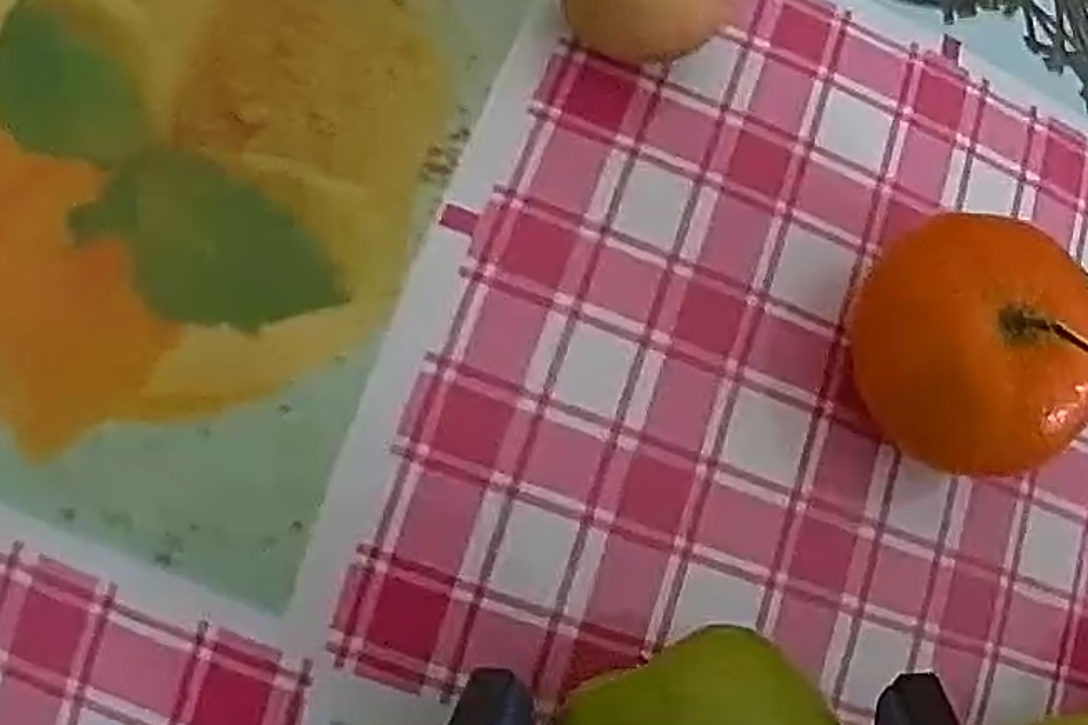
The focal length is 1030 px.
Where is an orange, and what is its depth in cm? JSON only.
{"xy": [977, 332], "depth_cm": 12.9}
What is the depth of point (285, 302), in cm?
12.9
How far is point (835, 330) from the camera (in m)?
0.153
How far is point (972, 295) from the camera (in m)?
0.129
